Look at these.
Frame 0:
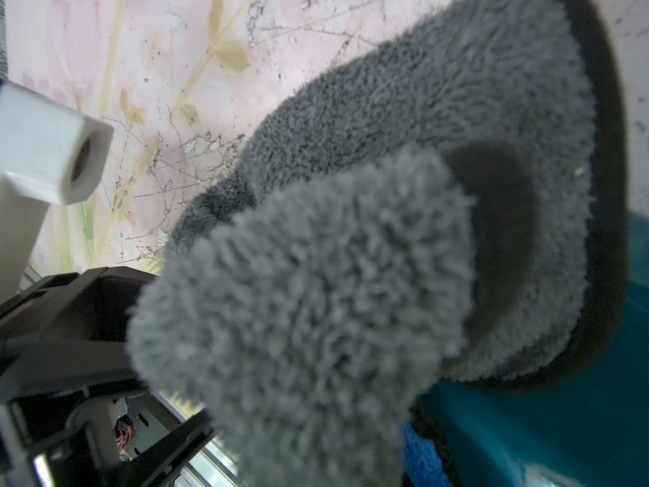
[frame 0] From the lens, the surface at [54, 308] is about 0.115 m away.
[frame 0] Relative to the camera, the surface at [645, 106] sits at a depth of 0.097 m.
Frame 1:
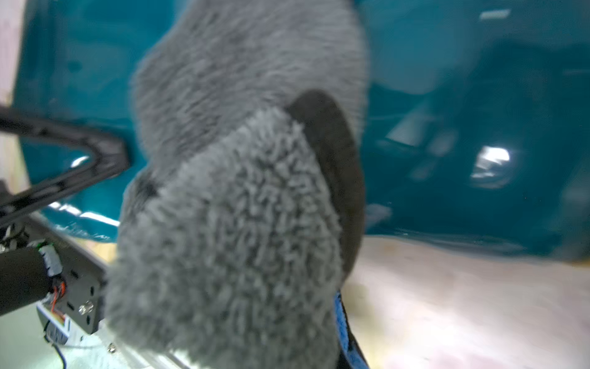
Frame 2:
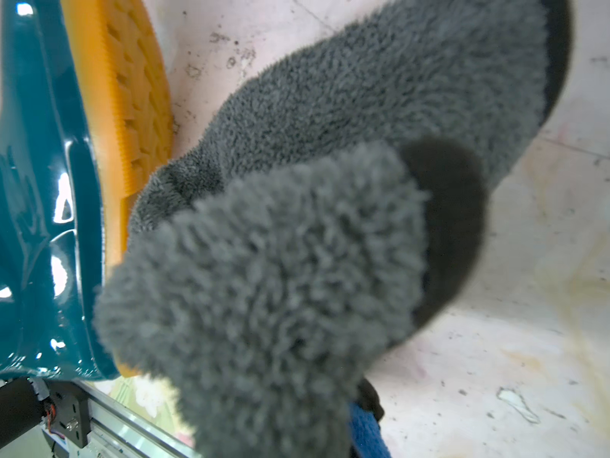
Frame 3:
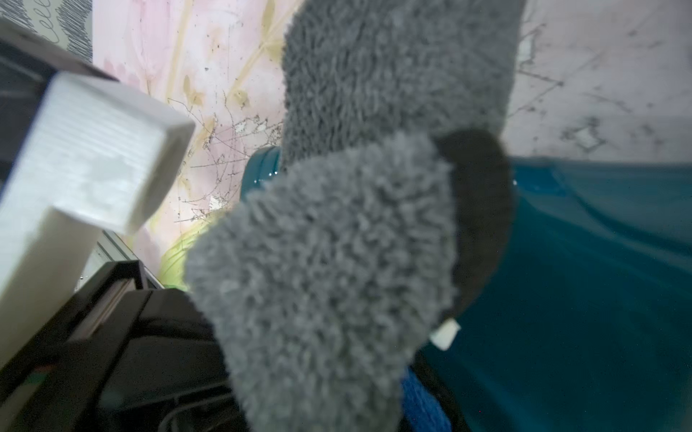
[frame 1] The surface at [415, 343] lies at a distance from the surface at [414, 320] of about 0.015 m.
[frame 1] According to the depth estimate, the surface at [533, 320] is 0.121 m from the camera.
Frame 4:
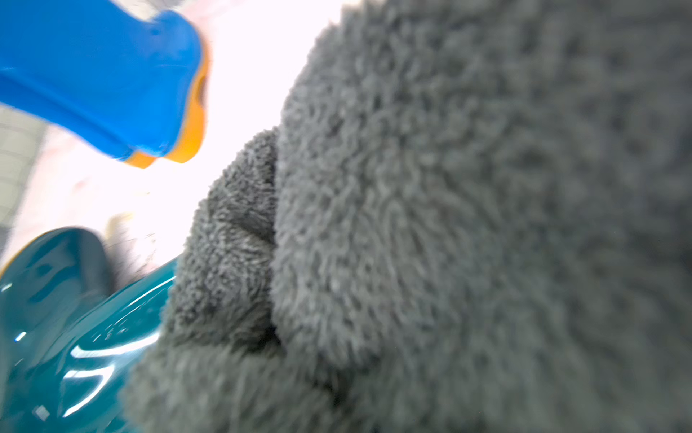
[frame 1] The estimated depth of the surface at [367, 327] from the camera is 0.149 m.
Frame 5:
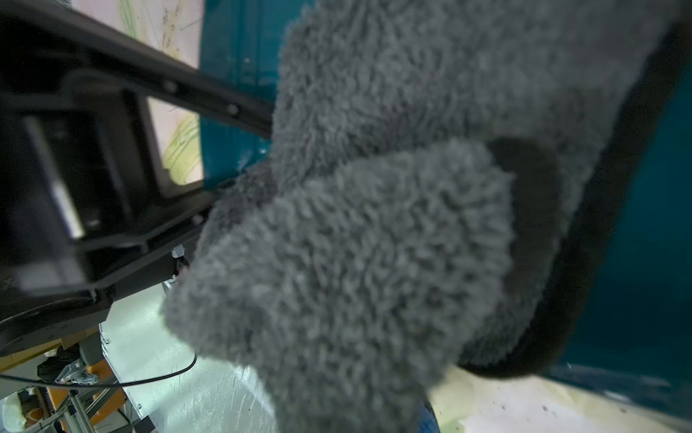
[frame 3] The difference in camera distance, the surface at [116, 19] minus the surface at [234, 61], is 0.092 m.
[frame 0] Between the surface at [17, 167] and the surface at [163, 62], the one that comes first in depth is the surface at [17, 167].
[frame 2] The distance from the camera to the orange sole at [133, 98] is 0.106 m.
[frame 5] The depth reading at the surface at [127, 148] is 0.067 m.
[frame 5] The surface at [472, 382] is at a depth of 0.132 m.
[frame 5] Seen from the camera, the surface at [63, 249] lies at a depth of 0.061 m.
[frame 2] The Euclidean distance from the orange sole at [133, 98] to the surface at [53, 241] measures 0.077 m.
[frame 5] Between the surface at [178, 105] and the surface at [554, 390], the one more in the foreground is the surface at [178, 105].
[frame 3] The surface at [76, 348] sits 0.078 m from the camera.
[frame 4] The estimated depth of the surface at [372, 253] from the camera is 0.061 m.
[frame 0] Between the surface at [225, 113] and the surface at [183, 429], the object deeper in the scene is the surface at [225, 113].
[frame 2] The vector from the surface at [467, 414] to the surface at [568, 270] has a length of 0.085 m.
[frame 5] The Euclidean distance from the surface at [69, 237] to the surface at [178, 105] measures 0.041 m.
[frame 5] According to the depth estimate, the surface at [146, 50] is 0.062 m from the camera.
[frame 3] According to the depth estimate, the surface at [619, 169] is 0.104 m from the camera.
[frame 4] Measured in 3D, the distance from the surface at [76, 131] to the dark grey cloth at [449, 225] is 0.402 m.
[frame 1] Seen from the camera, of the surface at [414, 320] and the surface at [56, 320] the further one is the surface at [56, 320].
